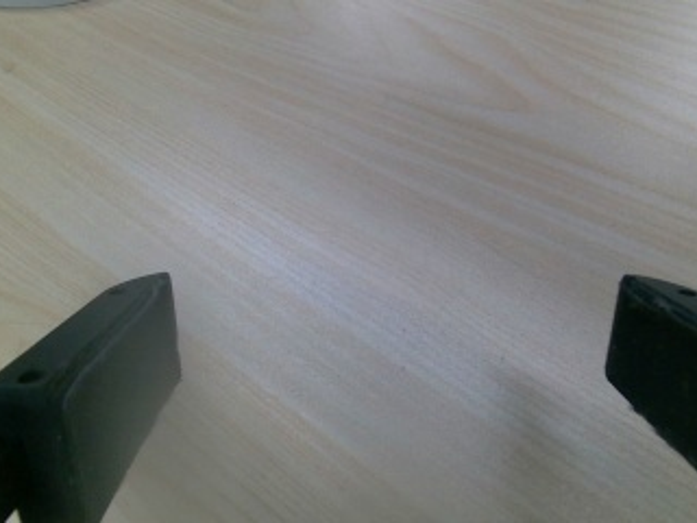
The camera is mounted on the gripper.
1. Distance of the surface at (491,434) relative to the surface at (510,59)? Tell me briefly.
From the surface at (510,59) to the surface at (491,434) it is 0.136 m.
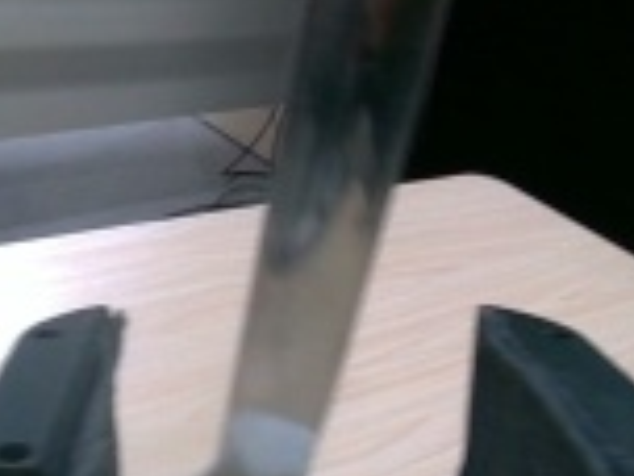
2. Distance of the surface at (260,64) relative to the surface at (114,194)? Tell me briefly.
From the surface at (114,194) to the surface at (260,64) it is 0.415 m.
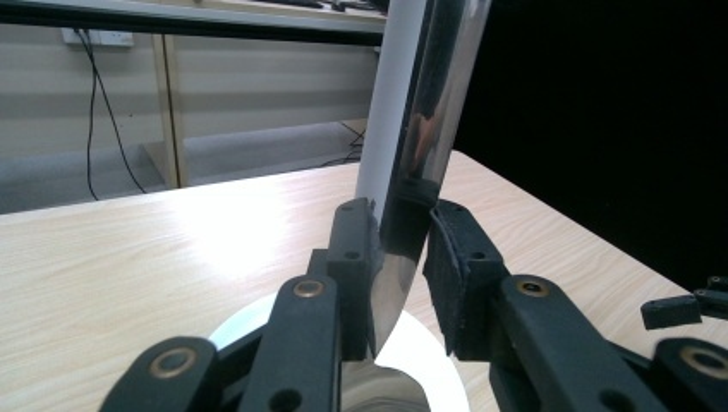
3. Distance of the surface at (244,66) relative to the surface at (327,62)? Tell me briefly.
From the surface at (327,62) to the surface at (244,66) it is 0.379 m.
